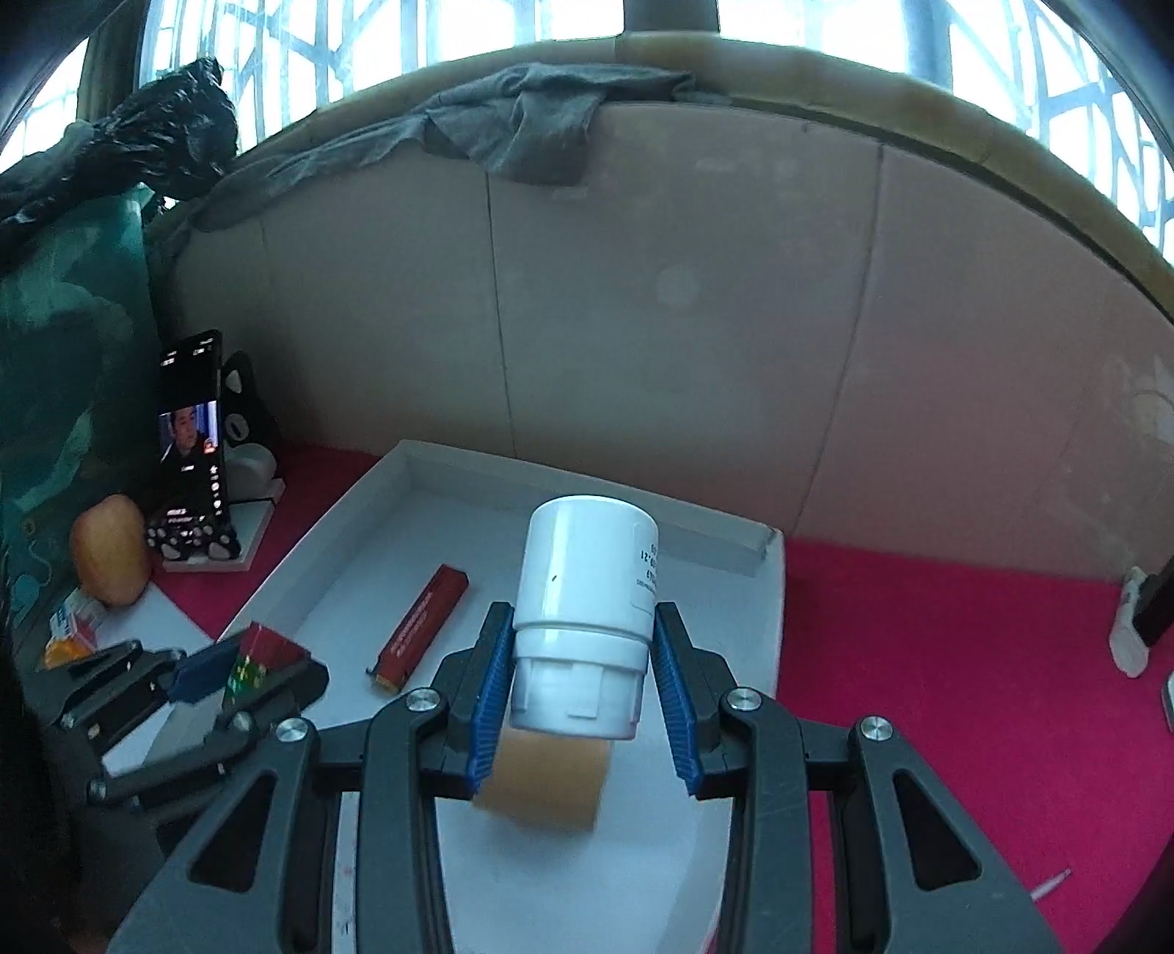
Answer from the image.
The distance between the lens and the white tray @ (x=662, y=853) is 14.5cm.
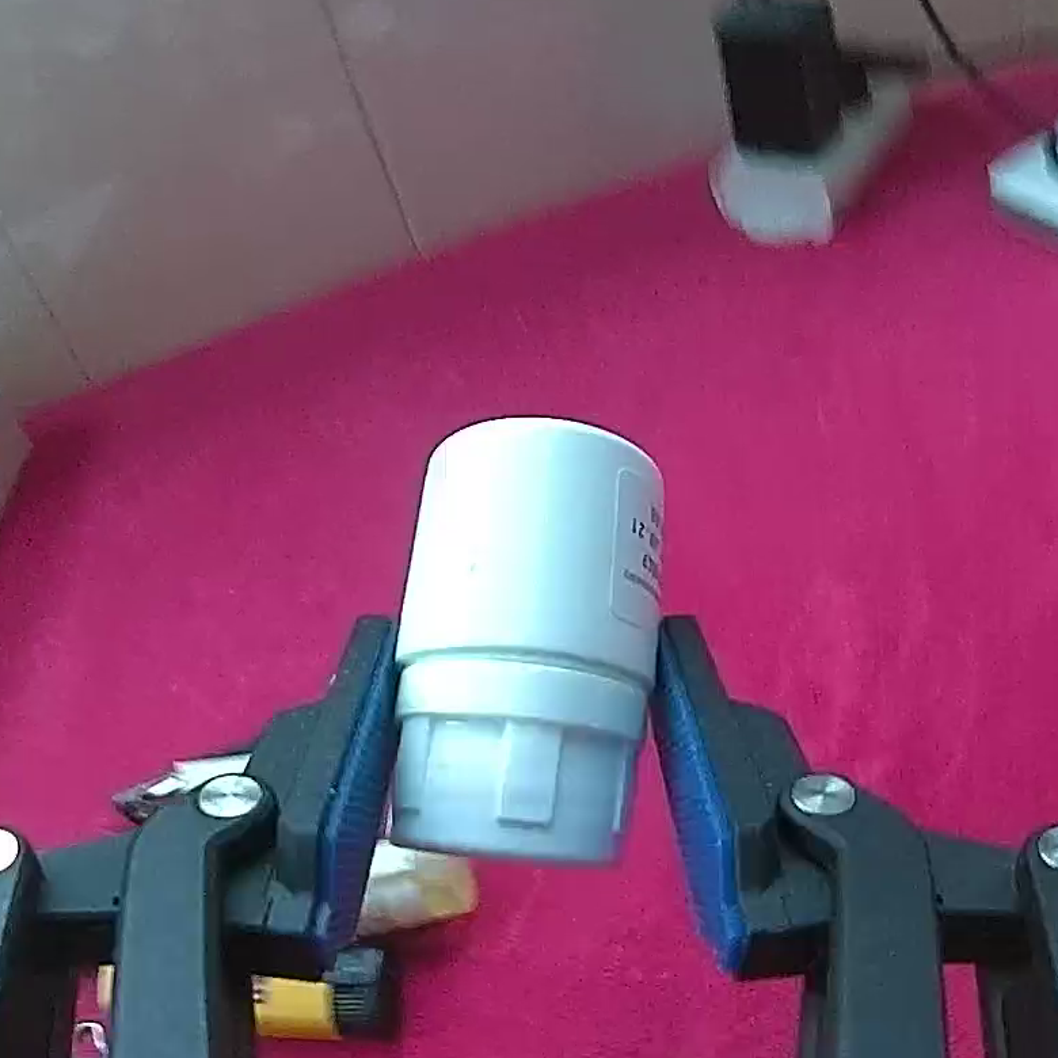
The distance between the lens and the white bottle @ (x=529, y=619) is 9.9cm.
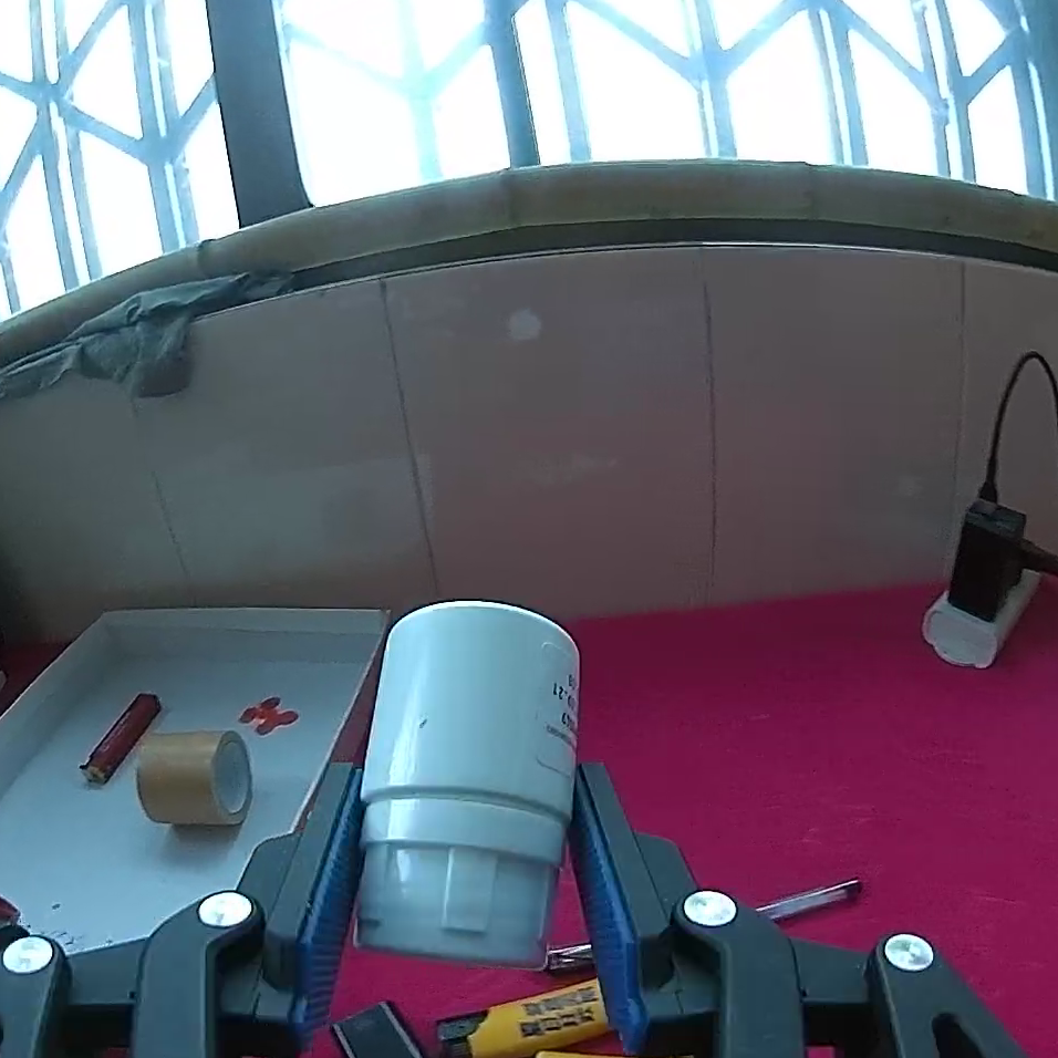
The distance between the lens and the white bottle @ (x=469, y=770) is 9.9cm.
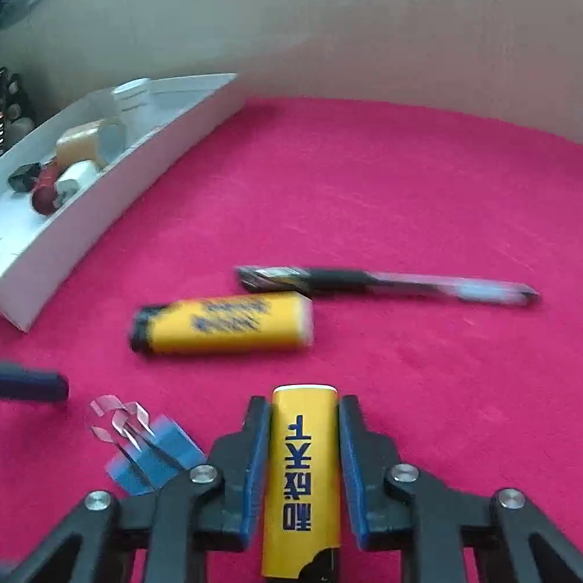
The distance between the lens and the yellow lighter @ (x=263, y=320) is 14.1cm.
